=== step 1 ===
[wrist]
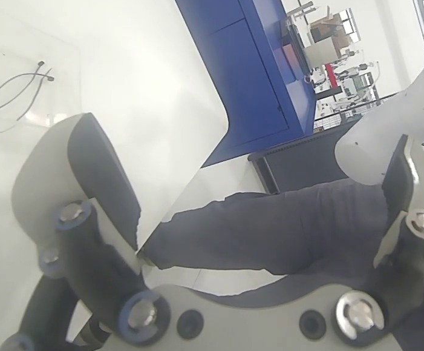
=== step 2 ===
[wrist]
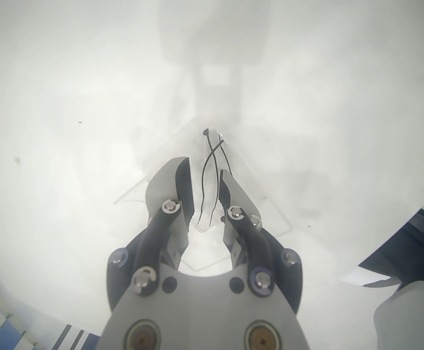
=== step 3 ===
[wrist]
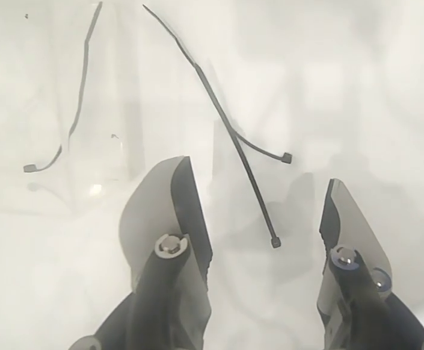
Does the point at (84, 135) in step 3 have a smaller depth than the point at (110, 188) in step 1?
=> no
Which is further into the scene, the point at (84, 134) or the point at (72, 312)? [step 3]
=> the point at (72, 312)
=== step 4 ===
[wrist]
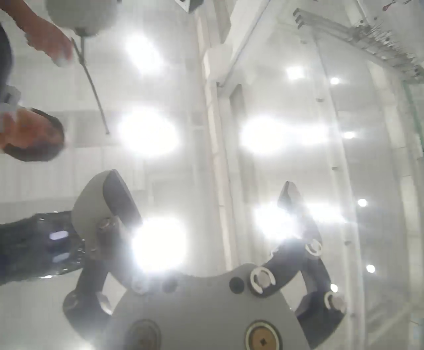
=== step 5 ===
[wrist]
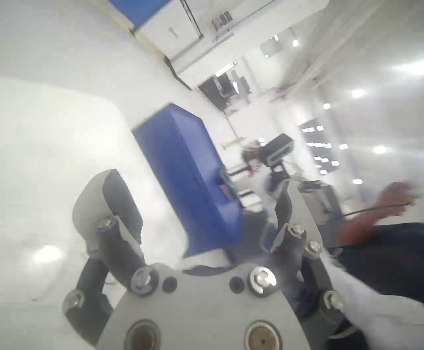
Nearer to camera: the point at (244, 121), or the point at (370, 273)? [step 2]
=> the point at (244, 121)
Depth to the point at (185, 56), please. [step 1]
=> 55.7 centimeters
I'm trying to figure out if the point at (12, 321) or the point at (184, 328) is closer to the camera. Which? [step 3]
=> the point at (184, 328)
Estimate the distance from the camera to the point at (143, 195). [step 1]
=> 36.9 centimeters
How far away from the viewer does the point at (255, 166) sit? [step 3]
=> 14.7 centimeters
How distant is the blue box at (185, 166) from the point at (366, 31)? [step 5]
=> 437.4 centimeters
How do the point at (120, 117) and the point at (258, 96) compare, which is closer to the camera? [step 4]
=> the point at (120, 117)
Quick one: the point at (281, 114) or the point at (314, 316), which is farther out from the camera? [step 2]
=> the point at (314, 316)
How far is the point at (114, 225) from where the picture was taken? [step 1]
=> 9.2 centimeters
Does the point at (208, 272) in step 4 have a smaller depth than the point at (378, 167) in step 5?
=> yes
